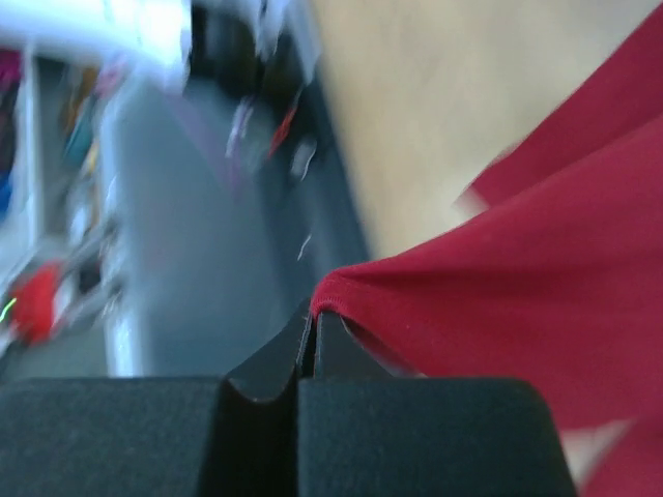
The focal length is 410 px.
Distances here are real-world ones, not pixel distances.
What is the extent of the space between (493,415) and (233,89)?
421 mm

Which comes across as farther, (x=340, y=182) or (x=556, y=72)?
(x=340, y=182)

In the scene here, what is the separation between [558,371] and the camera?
0.777 feet

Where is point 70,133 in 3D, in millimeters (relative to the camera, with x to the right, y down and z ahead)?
(-1902, -850, 2903)

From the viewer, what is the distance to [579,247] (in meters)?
0.23

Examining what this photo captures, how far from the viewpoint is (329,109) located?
17.42 inches

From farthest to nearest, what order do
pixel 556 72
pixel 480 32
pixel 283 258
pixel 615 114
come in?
1. pixel 283 258
2. pixel 480 32
3. pixel 556 72
4. pixel 615 114

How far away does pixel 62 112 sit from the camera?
9.650 feet

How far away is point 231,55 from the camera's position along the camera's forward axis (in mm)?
372

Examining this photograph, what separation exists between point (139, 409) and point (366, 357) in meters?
0.06

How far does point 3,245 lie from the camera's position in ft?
7.07

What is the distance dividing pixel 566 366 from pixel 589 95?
0.19m

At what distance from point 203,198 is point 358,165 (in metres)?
0.28

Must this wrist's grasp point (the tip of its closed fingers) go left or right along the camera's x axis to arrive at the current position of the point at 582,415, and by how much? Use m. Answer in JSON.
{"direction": "right", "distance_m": 0.158}

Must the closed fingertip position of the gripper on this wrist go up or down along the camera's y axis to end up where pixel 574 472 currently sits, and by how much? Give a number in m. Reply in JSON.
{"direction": "down", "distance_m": 0.131}

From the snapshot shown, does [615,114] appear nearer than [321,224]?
Yes

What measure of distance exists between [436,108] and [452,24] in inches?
2.95

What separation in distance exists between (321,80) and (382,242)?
0.20 m

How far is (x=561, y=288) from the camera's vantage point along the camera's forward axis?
235mm

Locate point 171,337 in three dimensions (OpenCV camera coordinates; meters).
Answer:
(-0.251, 0.133, 0.623)

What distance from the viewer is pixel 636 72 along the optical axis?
0.27 metres

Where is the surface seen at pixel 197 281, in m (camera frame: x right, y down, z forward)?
(-0.198, 0.044, 0.587)

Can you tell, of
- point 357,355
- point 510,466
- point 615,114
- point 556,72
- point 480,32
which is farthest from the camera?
point 480,32

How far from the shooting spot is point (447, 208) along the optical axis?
35.1cm

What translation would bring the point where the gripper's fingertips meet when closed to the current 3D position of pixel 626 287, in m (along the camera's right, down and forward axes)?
(0.179, 0.002, 0.089)

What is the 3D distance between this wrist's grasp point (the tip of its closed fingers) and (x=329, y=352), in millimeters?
58

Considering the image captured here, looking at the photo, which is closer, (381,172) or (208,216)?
(381,172)
